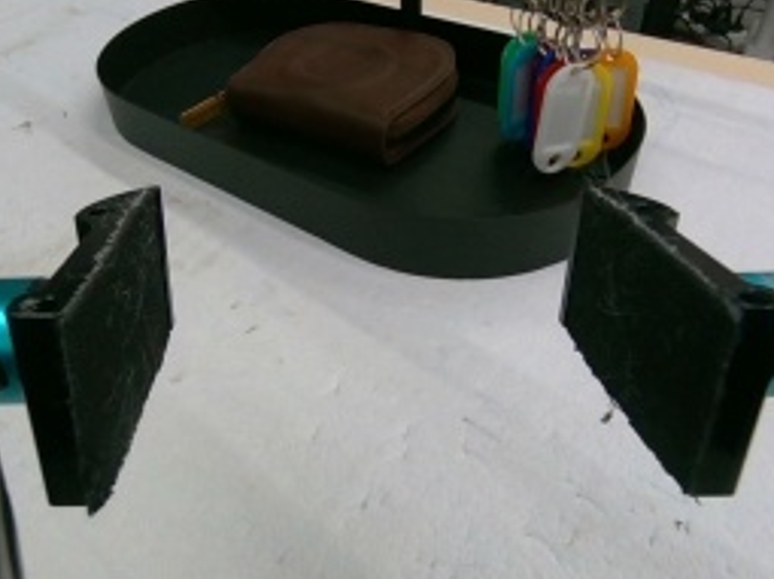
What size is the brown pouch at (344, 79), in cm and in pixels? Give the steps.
Real size: about 10.7 cm
Edges: (259, 53), (453, 114)
Size in pixels = sqrt((453 - 259)^2 + (114 - 53)^2) = 203 px
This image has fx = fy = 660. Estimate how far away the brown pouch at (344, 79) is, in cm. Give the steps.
Depth = focal length * real size / size in pixels = 660 * 10.7 / 203 = 34.8 cm
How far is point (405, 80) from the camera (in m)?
0.314
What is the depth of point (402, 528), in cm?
18.3
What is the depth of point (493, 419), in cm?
20.6
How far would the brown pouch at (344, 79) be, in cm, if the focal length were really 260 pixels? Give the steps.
Depth = focal length * real size / size in pixels = 260 * 10.7 / 203 = 13.7 cm
